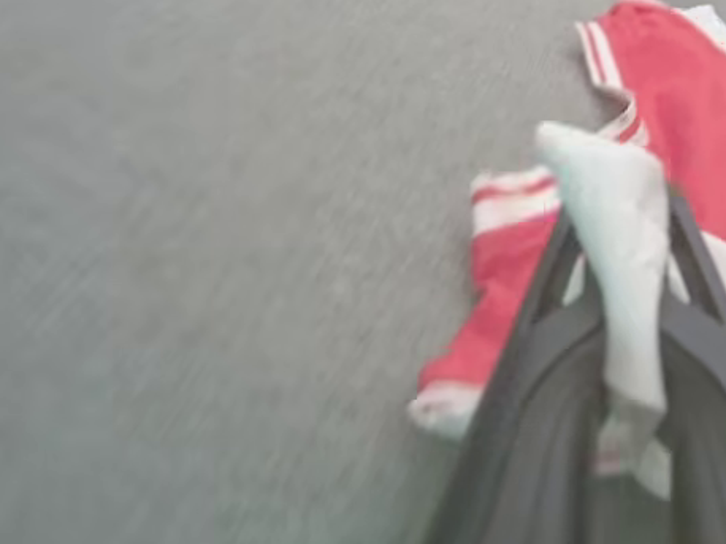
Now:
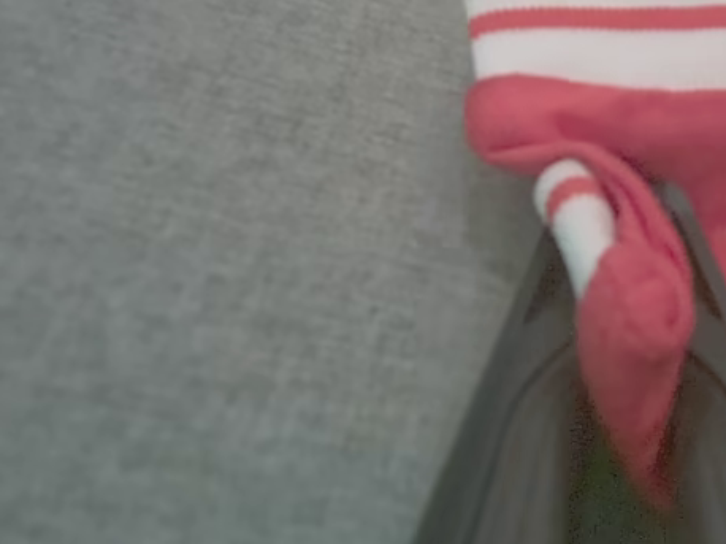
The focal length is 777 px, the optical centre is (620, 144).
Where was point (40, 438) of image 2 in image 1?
[368, 259]
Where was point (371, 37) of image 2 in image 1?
[479, 146]
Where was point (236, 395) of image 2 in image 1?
[437, 260]
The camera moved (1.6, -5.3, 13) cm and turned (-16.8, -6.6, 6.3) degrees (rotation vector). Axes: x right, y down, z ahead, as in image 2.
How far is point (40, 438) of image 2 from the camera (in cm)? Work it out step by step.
Match in image 1: (368, 259)
Lens distortion: too large to triangulate
Depth by eye ≈ 7.4 cm
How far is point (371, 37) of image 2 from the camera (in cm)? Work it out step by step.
Match in image 1: (479, 146)
Lens distortion: small
Corrected for the turn = (479, 146) rotated by (16.8, 6.6, -6.3) degrees = (555, -75)
Shift in x = 555 − 371 = 184 px
Pixels from centre = 555 − 620 = -65 px
Depth = (focal length × move right − pixels from centre × move ahead) / shift = (777 × 1.6 − (-65) × 13) / 184 = (1243.2 − (-845)) / 184 = 2088.2 / 184 = 11.3 cm
